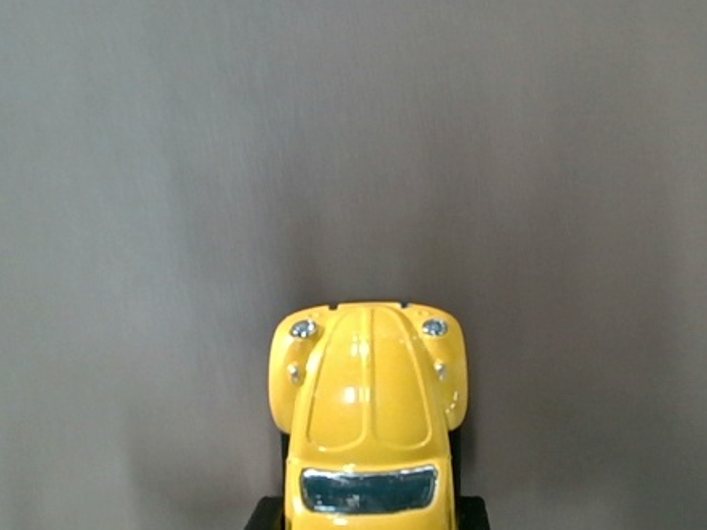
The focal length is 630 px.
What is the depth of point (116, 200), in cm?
15.6
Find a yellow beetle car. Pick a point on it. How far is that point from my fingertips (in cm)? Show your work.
Where the fingertips would meet: pixel (370, 529), depth ≈ 16.4 cm
Yellow beetle car: pixel (366, 376), depth ≈ 13.9 cm
Ahead = object depth - fingertip depth = 13.9 - 16.4 = -2.5 cm
Right of the fingertips ≈ 0.1 cm
Down from the fingertips ≈ -4.4 cm
Distance = √(ahead² + right² + down²) = √((-2.5)² + 0.1² + (-4.4)²) = 5.1 cm
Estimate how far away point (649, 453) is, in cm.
17.6
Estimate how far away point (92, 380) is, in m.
0.16
